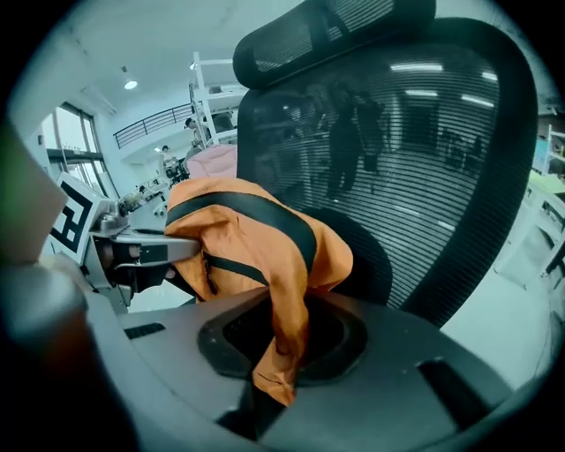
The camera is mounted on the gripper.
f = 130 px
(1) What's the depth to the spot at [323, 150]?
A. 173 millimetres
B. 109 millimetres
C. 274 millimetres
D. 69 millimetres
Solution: A. 173 millimetres
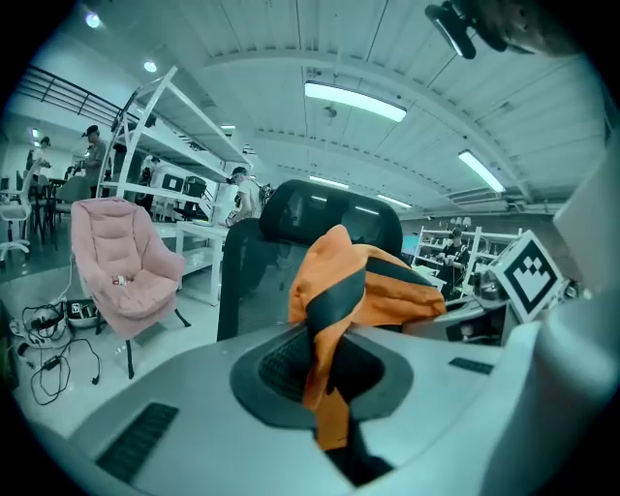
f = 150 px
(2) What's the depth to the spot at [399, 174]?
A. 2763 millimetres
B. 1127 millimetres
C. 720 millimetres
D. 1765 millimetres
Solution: A. 2763 millimetres
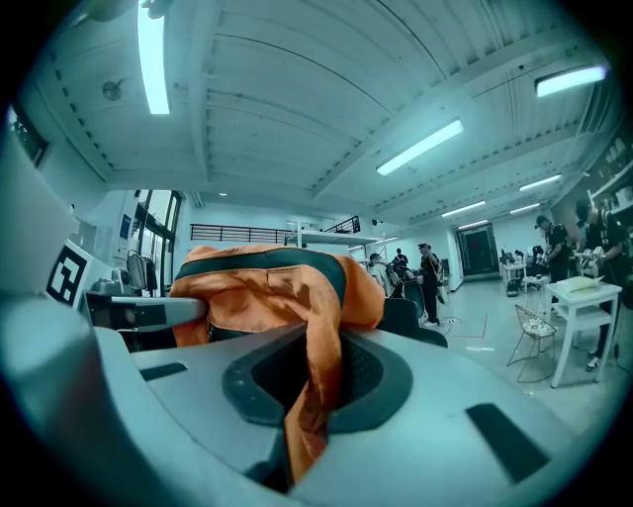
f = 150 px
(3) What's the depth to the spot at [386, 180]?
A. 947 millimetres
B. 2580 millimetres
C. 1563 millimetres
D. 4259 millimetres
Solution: B. 2580 millimetres
